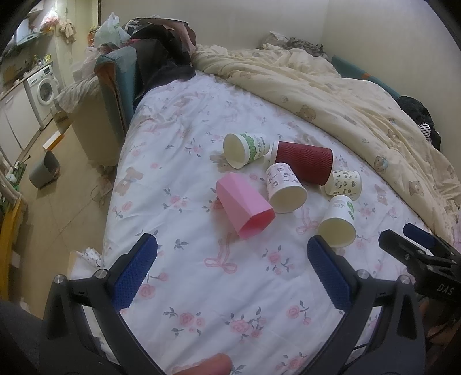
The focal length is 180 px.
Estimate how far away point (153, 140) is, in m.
0.372
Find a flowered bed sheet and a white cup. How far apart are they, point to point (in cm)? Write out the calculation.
Flowered bed sheet: pixel (252, 300), depth ≈ 20.7 cm
White cup: pixel (287, 193), depth ≈ 27.7 cm
Offset across the image ≈ 15.8 cm
Depth offset = 27.7 - 20.7 = 7.0 cm
Total distance = sqrt(offset across the image^2 + depth offset^2) = sqrt(15.8^2 + 7.0^2) = 17.3 cm
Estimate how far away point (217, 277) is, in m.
0.223
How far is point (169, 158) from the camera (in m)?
0.345
